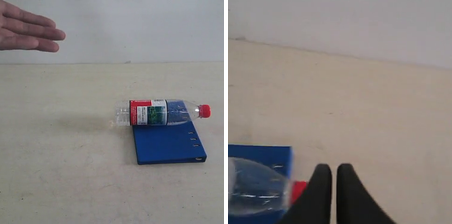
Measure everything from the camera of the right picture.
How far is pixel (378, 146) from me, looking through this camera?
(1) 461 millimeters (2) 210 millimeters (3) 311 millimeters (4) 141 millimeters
(1) 461 millimeters
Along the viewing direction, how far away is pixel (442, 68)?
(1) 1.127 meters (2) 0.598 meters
(2) 0.598 meters
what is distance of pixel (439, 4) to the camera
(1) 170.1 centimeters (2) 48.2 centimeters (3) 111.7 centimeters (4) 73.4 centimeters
(2) 48.2 centimeters
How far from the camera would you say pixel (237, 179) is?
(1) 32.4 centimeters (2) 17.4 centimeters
(1) 32.4 centimeters
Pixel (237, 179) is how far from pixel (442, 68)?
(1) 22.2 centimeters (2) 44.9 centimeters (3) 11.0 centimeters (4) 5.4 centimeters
(2) 44.9 centimeters
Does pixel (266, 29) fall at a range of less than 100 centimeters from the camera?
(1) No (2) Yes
(2) Yes
